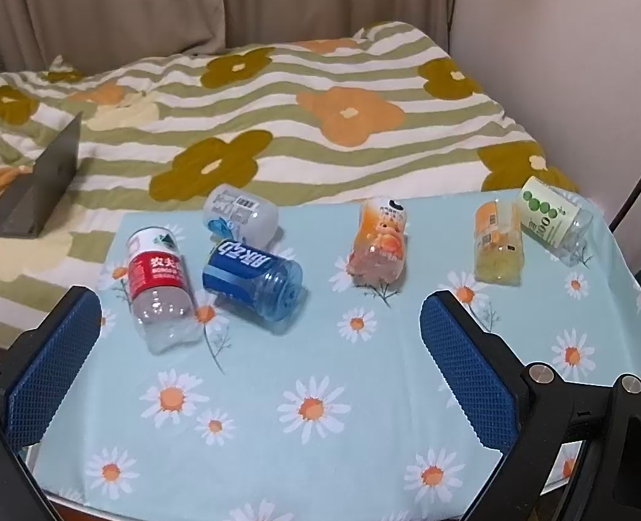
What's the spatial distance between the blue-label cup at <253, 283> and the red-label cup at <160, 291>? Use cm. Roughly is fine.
9 centimeters
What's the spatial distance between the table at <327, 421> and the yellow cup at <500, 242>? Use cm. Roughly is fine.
25 centimeters
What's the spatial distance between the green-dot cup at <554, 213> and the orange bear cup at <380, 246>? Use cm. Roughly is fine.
24 centimeters
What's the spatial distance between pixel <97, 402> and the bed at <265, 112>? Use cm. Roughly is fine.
80 centimeters
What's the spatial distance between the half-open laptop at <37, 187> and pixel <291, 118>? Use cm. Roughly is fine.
62 centimeters
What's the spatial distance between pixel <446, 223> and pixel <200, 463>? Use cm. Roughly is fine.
39 centimeters
